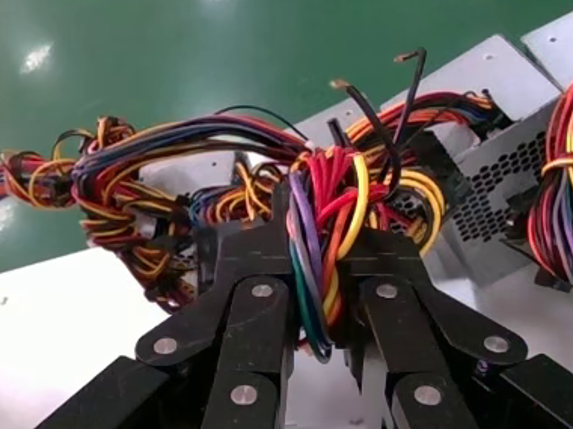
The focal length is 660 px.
Point [416, 151] sits 37.5 cm from the camera.
The desk seen at [61, 331] has a depth from the camera of 61.7 cm.
From the lens, point [475, 151] is about 37.7 cm away.
Straight-line distance, point [432, 166] to the desk seen at [61, 331]: 40.5 cm.
Point [536, 125] sits 37.6 cm from the camera.
